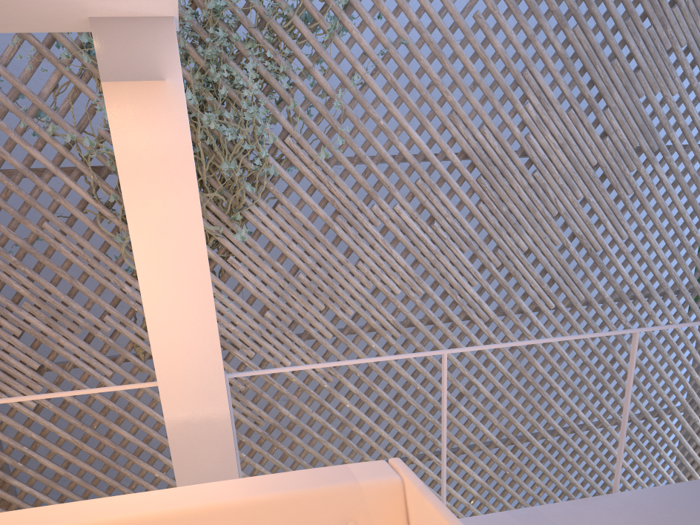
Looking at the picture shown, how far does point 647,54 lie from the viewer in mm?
3692

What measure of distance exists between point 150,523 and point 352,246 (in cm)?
227

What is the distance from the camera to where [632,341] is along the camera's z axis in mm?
1765

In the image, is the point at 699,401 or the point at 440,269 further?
the point at 699,401

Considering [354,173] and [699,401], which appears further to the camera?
[699,401]

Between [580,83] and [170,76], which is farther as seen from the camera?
[580,83]

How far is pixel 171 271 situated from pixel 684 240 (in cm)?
343

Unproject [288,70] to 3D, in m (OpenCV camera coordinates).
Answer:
(-0.26, -0.75, 3.06)

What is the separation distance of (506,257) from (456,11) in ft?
3.56

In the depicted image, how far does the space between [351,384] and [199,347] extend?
6.23 feet

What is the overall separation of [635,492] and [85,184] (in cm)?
360

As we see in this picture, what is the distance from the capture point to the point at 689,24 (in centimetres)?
378

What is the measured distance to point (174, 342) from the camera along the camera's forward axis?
1.36 m

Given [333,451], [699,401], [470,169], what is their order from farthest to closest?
[699,401], [470,169], [333,451]

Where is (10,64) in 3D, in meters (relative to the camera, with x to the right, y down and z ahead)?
(-1.90, -1.03, 4.04)

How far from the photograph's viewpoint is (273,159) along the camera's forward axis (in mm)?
3088

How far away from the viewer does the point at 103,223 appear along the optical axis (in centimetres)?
415

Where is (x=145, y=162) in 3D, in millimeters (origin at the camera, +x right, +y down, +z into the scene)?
(-400, -179, 1345)

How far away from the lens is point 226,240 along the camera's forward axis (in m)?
2.97

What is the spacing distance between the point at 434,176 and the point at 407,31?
4.78ft

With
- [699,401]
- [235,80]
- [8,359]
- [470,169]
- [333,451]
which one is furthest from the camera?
[699,401]

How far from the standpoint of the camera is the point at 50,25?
135cm

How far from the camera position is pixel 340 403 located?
324 cm
